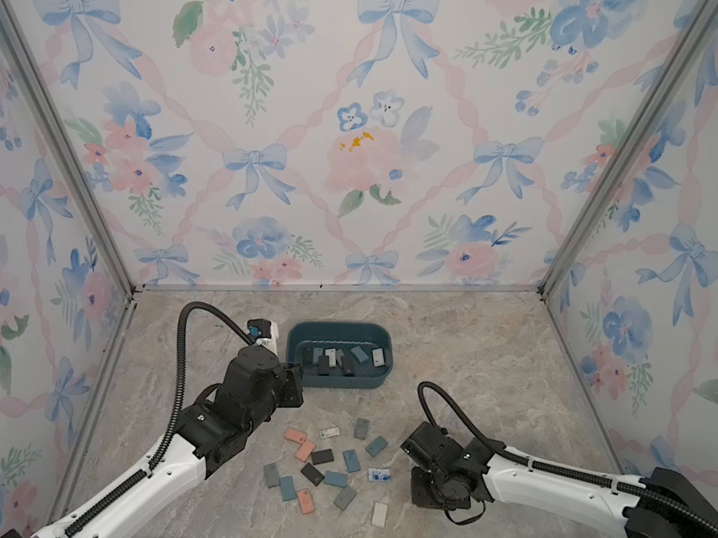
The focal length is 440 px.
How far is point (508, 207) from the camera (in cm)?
105.8
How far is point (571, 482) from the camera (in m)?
0.516
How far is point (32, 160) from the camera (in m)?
0.867
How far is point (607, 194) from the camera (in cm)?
99.4
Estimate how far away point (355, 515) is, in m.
0.845
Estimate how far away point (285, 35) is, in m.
0.798
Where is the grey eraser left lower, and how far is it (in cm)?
(271, 474), 89.8 cm
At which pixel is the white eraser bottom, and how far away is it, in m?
(379, 511), 0.845 m
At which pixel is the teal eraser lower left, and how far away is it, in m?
(288, 494), 0.869 m
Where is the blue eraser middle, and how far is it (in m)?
(351, 459), 0.915 m
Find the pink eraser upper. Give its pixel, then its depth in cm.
(300, 436), 94.5 cm
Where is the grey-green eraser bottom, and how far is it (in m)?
(346, 494), 0.870 m
